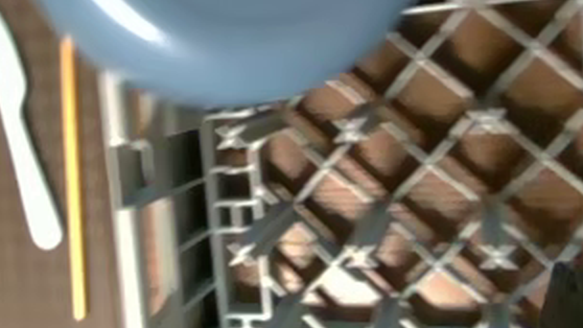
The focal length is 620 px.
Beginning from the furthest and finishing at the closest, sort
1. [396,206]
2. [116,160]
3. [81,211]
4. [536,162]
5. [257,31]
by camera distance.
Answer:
[81,211] → [396,206] → [536,162] → [116,160] → [257,31]

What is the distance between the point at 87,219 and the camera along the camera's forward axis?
40.3 cm

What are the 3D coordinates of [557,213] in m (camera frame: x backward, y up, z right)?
(-0.331, -0.024, 0.132)

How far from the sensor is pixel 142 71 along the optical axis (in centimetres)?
25.1

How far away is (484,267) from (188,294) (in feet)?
0.519

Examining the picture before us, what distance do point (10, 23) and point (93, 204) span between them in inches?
5.27

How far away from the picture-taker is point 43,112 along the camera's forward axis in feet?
1.309

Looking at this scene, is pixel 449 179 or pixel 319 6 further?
pixel 449 179

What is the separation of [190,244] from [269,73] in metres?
0.129

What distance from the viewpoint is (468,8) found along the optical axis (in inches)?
12.36

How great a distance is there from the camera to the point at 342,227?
0.361 metres

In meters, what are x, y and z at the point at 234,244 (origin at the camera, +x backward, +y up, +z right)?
(-0.378, -0.047, -0.035)

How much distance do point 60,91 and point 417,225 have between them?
0.236 m

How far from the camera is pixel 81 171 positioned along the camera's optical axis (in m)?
0.398

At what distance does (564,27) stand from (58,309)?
35.1cm

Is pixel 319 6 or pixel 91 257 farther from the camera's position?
pixel 91 257

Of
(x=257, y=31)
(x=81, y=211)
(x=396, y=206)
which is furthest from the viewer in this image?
(x=81, y=211)

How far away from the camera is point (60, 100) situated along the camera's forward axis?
0.394m

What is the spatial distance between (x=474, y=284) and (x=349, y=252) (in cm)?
6.7

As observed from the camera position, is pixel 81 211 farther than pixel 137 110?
Yes

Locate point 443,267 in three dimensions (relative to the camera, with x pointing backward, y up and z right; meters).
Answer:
(-0.344, -0.053, 0.079)

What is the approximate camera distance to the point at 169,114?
321mm

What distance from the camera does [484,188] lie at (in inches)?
13.39
